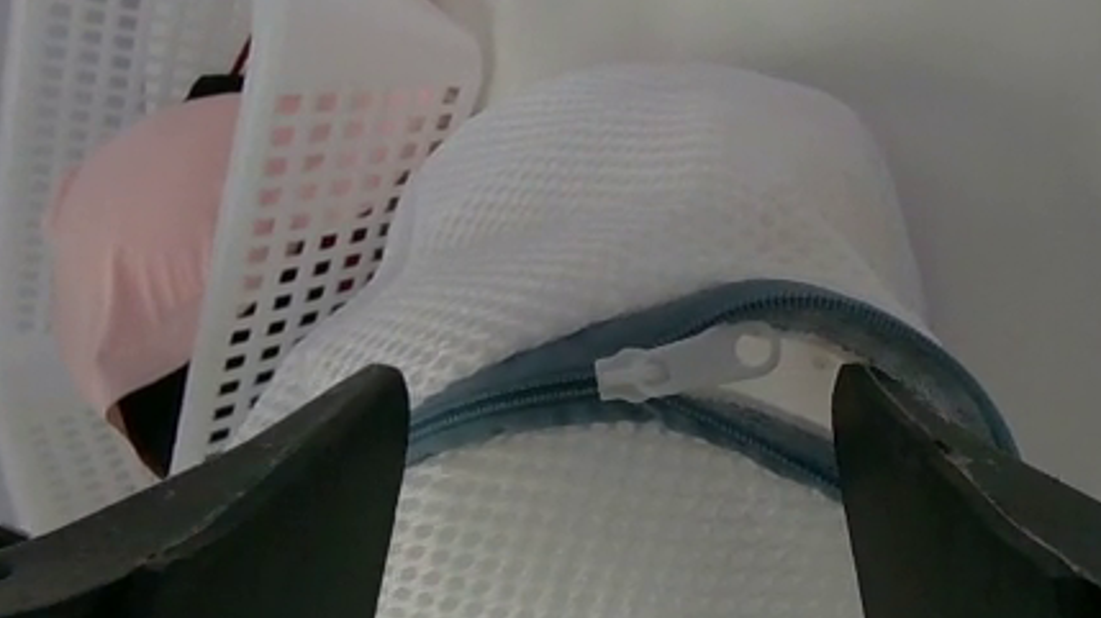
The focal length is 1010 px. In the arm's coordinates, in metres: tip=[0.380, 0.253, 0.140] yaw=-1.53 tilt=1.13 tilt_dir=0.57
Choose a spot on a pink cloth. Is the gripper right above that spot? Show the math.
Pink cloth: pixel (134, 214)
Spot straight below the gripper: (627, 382)
Error right in the image ≈ -0.305 m
Error up in the image ≈ 0.036 m
Image right, in the arm's axes = (cos(yaw), sin(yaw)) = (cos(-1.53), sin(-1.53)) = (0.041, -0.999)
Image up, in the arm's axes = (-sin(yaw), cos(yaw)) = (0.999, 0.041)
Move = error right × image right + error up × image up = -0.305 × (0.041, -0.999) + 0.036 × (0.999, 0.041) = (0.023, 0.306) m
Target = tip + move = (0.380, 0.253) + (0.023, 0.306) = (0.403, 0.559) m
Distance to move = √(0.023² + 0.306²) = 0.307 m
Lined up (within 0.02 m)? 0.307 ≥ 0.02, so no
